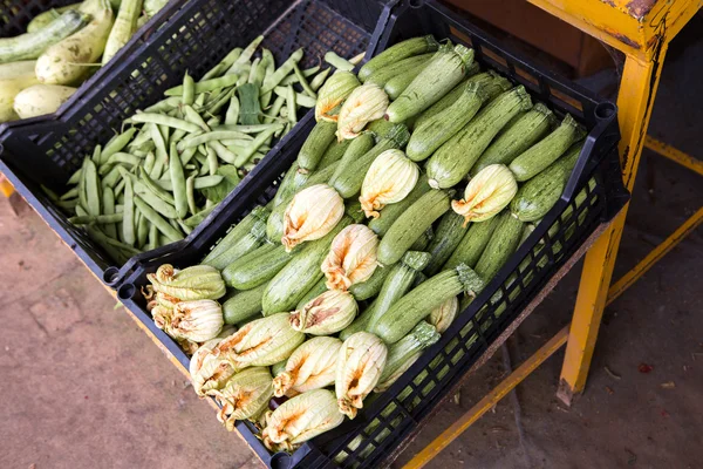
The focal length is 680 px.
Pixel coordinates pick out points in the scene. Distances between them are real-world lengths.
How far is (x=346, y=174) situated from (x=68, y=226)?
1.29 metres

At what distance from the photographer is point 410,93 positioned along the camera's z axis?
211 cm

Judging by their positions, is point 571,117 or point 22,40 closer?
point 571,117

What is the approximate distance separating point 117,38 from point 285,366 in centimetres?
233

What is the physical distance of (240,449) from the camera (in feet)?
11.2

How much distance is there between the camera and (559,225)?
6.23 ft

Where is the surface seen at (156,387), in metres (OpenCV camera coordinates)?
(-1.06, 0.83, 3.71)

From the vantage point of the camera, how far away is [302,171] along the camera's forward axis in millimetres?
2242

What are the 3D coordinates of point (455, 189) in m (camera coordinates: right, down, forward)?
(0.31, -0.14, 2.04)

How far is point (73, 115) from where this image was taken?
309cm

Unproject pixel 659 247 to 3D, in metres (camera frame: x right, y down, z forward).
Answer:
(1.38, 0.06, 3.05)

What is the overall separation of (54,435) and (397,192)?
2.66 meters

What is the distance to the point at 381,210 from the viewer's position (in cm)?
203

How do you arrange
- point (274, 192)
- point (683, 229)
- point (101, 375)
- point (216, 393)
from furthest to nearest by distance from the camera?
point (101, 375)
point (683, 229)
point (274, 192)
point (216, 393)

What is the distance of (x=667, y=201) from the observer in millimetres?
3742

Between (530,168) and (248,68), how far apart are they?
5.98ft

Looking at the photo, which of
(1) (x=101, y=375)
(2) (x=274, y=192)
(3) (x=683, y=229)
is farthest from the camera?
(1) (x=101, y=375)

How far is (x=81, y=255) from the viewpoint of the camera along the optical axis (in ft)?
8.09

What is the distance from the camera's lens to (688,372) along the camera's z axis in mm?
3197

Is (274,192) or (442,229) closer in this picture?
(442,229)

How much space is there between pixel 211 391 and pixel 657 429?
2180 mm

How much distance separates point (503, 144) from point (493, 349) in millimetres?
607

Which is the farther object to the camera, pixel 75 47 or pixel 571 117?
pixel 75 47
